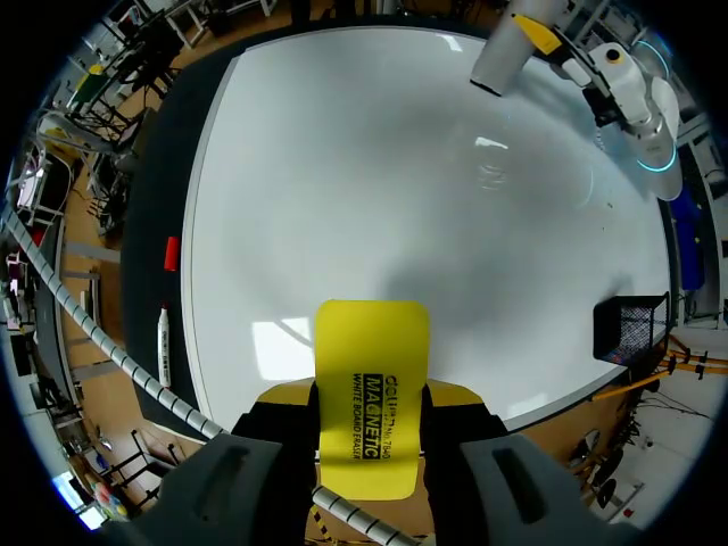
1. Depth to the point at column 314, row 246, please. Round it.
8 in.
2. Estimate depth: the point at column 281, row 221. Round it.
8 in.
3. Distance of the point at column 289, row 152 from the lens? Round it.
8 in.
4. From where this photo was taken, how far away is the point at column 532, row 319? Round it.
8 in.
